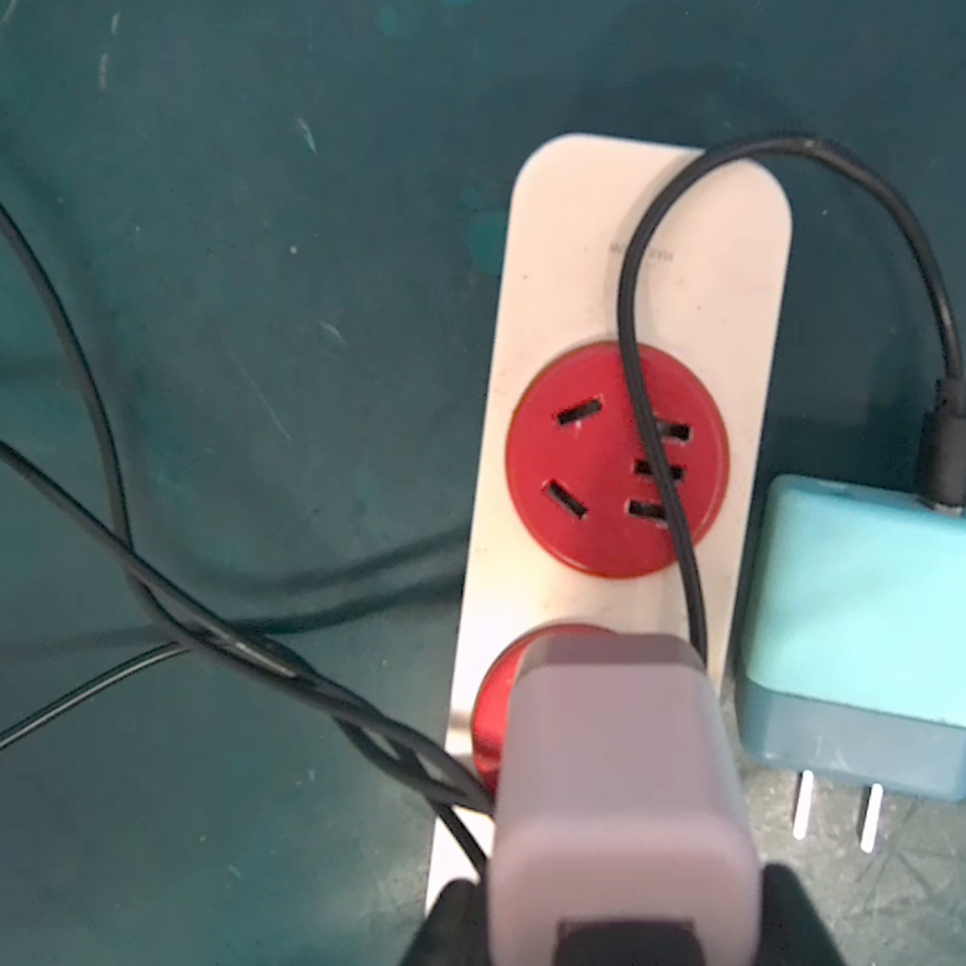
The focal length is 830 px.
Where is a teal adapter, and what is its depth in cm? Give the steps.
Position in the image: (883, 578)
Edge pixels: (849, 780), (897, 492)
Size in pixels = √((897 − 849)² + (780 − 492)²) = 292 px
Physical size ≈ 4.8 cm
Distance from the camera = focal length × physical size / size in pixels = 830 × 4.8 / 292 = 13.6 cm
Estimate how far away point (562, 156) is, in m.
0.141
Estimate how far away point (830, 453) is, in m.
0.164
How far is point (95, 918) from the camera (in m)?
0.194
